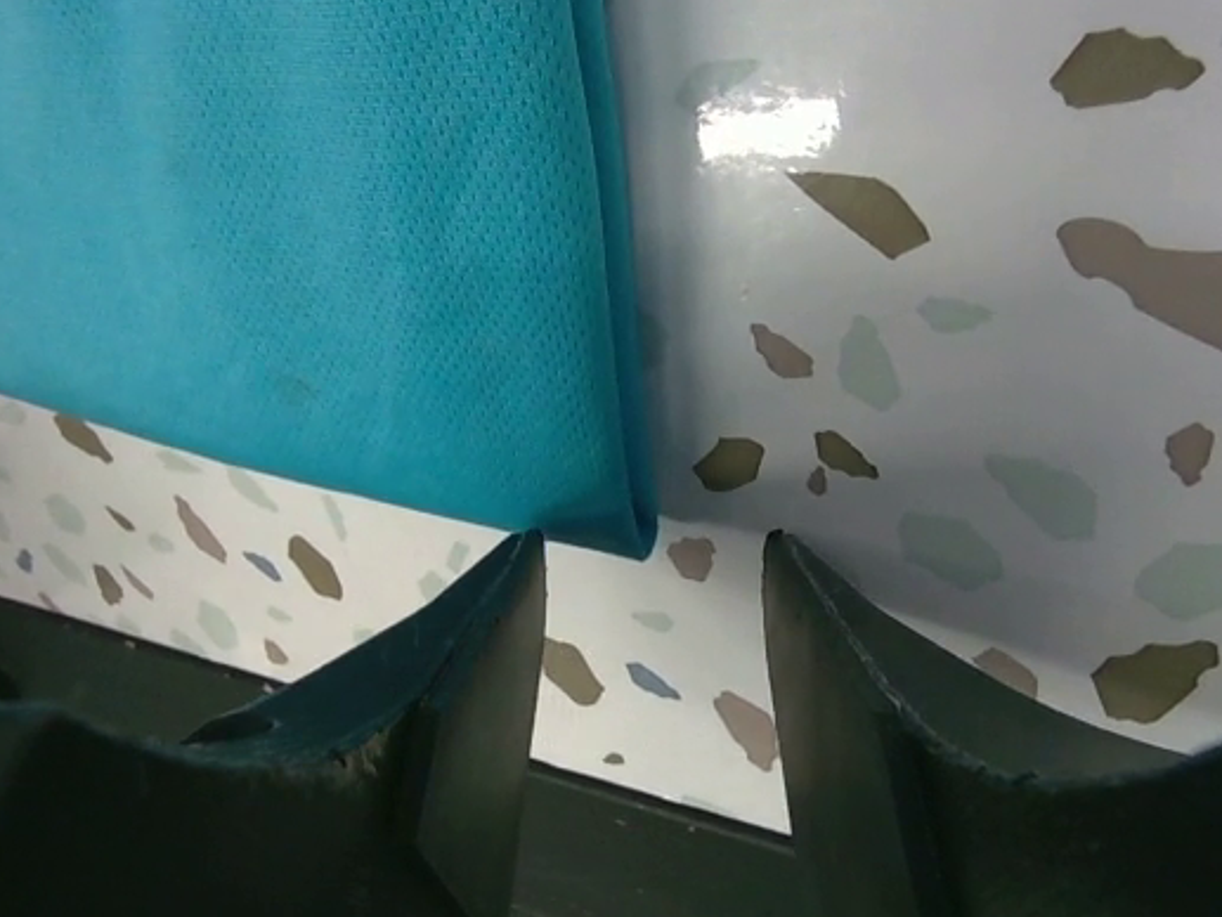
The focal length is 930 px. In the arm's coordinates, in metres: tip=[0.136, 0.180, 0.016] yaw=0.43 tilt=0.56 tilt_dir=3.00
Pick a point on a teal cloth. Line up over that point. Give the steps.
Teal cloth: pixel (256, 180)
Going straight down, the gripper lands at: (662, 542)
Gap right in the picture ≈ -0.060 m
Gap up in the picture ≈ 0.055 m
Picture right, in the arm's axes = (cos(yaw), sin(yaw)) = (cos(0.43), sin(0.43)) = (0.909, 0.417)
Picture up, in the arm's axes = (-sin(yaw), cos(yaw)) = (-0.417, 0.909)
Move = gap right × picture right + gap up × picture up = -0.060 × (0.909, 0.417) + 0.055 × (-0.417, 0.909) = (-0.077, 0.025) m
New position = tip + move = (0.136, 0.180) + (-0.077, 0.025) = (0.059, 0.205) m
Length of the move = √((-0.077)² + 0.025²) = 0.081 m
Lined up before moving (within 0.02 m)? 0.081 ≥ 0.02, so no
